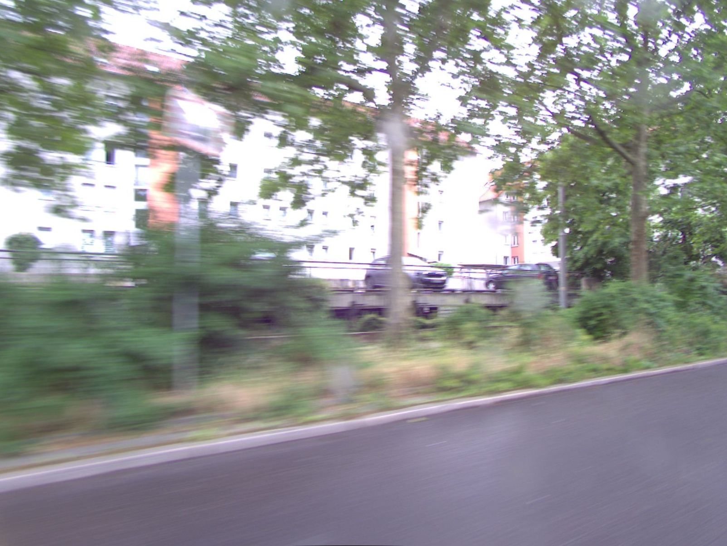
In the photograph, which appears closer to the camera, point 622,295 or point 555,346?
point 555,346

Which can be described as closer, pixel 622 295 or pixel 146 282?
pixel 146 282

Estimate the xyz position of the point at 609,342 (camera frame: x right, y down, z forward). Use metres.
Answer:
(4.51, 1.22, 8.32)

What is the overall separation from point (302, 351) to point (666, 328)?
7.99m

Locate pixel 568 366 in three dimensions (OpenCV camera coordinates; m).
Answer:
(3.14, 1.37, 6.95)

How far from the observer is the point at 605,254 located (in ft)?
71.1

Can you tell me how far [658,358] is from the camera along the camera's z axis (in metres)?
8.44

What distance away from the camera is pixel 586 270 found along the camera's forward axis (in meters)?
22.1

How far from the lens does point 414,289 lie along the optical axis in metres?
15.7

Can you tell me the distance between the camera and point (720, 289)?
14.1 meters

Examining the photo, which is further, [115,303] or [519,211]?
[519,211]

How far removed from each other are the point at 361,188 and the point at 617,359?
21.8 feet

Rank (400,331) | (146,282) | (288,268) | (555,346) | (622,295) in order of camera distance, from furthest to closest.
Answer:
1. (622,295)
2. (555,346)
3. (400,331)
4. (288,268)
5. (146,282)

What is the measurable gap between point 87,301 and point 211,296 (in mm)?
1170

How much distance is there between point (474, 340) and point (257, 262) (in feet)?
12.5

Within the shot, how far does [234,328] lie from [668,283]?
411 inches

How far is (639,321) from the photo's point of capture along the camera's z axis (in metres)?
8.85

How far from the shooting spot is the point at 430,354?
6.81 meters

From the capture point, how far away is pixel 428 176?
1139cm

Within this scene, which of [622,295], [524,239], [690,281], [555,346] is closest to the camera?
[555,346]

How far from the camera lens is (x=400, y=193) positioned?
7328 mm

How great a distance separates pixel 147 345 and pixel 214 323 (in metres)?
1.01

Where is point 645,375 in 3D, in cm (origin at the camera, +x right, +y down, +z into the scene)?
(468, 163, 757)
